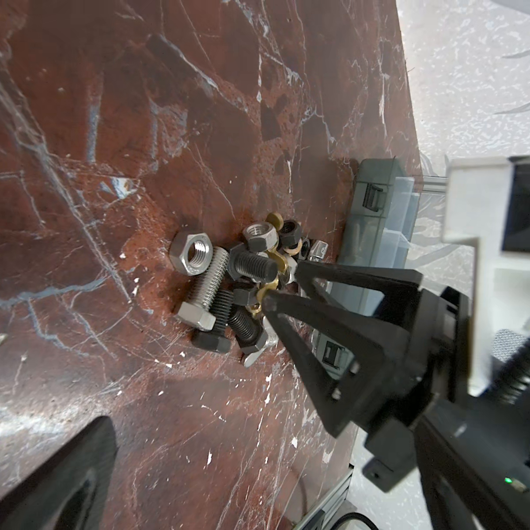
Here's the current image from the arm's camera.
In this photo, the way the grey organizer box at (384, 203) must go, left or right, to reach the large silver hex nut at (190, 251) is left.
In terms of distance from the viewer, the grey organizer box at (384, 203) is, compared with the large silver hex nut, farther.
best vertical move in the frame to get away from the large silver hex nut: down
